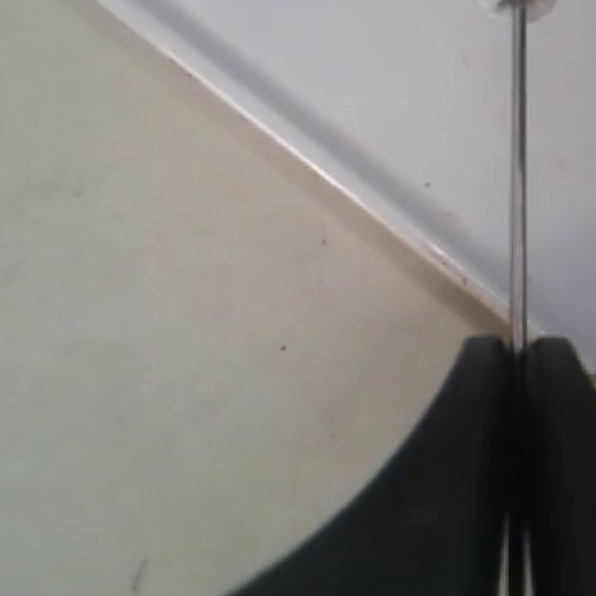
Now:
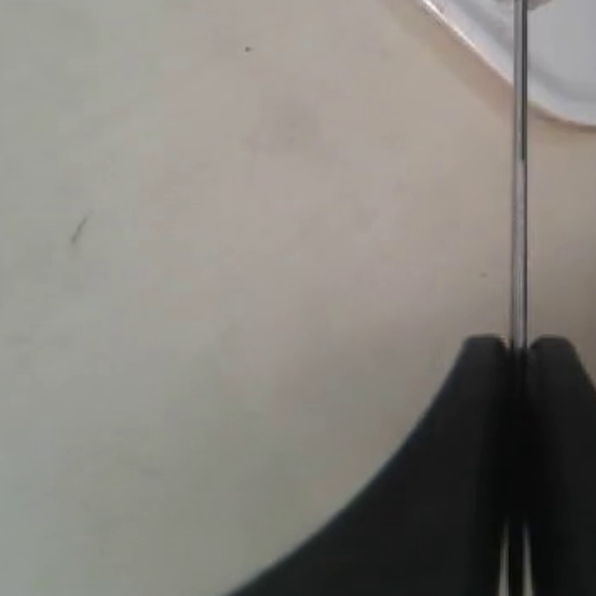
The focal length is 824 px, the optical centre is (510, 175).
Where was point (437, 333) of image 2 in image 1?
out of view
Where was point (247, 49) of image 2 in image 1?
[284, 351]
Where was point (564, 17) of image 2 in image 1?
[580, 256]
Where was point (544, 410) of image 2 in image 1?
on the gripper
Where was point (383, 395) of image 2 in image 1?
out of view
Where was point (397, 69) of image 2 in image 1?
[426, 342]
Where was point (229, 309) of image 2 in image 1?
out of view
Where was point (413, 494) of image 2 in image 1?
on the gripper
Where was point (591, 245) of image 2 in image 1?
out of view
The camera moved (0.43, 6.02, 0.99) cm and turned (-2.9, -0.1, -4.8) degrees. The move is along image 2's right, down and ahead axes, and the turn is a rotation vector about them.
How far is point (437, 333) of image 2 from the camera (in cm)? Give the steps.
In image 1: out of view, so can't triangulate
Depth ≈ 20.0 cm
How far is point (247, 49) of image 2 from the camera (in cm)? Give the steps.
In image 1: (284, 351)
Lens distortion: small
With the camera's turn undone = (284, 351) rotated by (2.9, 0.1, 4.8) degrees = (275, 289)
Shift in y = 289 - 49 = 240 px
Pixels from centre = 289 - 175 = 114 px
Depth = (focal length · move down - pixels from centre · move ahead) / shift = (824 · 6.02 - 114 · 0.99) / 240 = (4960.48 - 112.86) / 240 = 4847.62 / 240 = 20.2 cm
